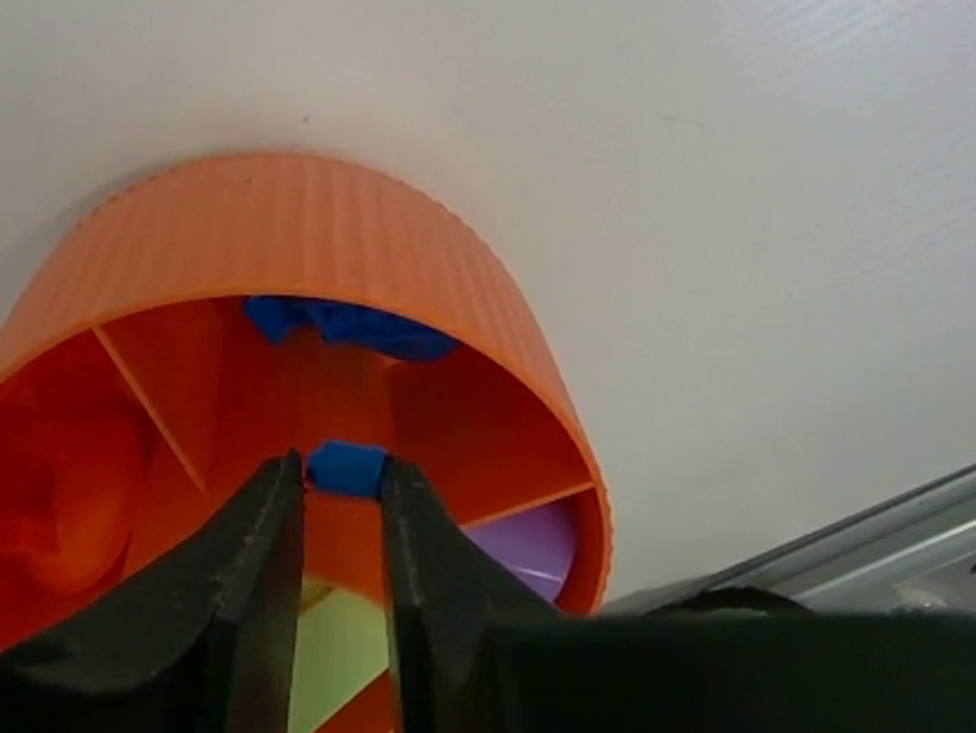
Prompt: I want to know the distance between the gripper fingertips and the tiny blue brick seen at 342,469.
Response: About 0.2 inches.

